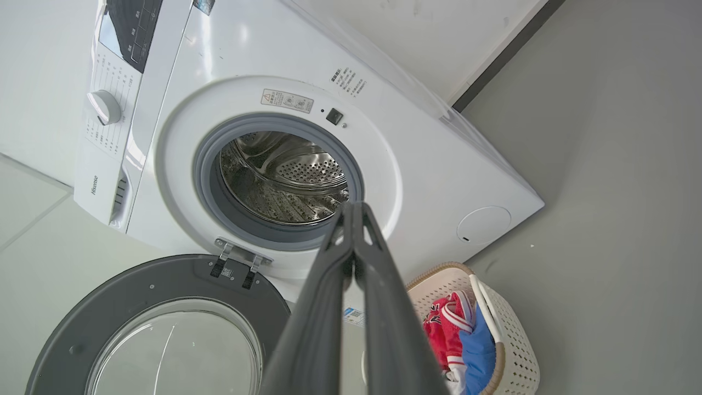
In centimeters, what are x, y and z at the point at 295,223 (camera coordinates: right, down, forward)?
(-13.6, 7.5, 70.1)

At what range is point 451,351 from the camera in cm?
48.5

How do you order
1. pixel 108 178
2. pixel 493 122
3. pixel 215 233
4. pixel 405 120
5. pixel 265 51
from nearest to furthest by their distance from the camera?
pixel 265 51 → pixel 405 120 → pixel 108 178 → pixel 215 233 → pixel 493 122

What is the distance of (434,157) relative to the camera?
1.582 feet

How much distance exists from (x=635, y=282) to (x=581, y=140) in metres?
0.327

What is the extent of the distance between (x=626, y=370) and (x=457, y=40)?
0.939 metres

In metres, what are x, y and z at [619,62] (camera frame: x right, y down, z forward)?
(0.617, -0.301, 0.584)

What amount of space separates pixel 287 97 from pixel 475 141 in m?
0.364

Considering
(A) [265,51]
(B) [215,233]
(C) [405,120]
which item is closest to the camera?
(A) [265,51]

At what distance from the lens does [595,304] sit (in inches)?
16.91

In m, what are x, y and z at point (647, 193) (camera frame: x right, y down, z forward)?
(0.509, -0.001, 0.437)

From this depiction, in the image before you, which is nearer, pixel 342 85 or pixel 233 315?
pixel 342 85

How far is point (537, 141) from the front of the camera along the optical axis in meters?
0.688

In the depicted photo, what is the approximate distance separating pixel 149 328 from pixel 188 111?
41.0 cm

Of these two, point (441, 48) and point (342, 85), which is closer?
point (342, 85)

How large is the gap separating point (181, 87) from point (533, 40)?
1045 millimetres

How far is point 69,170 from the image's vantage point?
1198 mm

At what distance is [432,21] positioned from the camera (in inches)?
34.14

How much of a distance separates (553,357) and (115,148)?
85.5 cm

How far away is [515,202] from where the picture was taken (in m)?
0.550

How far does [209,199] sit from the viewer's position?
0.574 metres

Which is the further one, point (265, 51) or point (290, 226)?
point (290, 226)

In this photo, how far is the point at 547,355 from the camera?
0.454 m
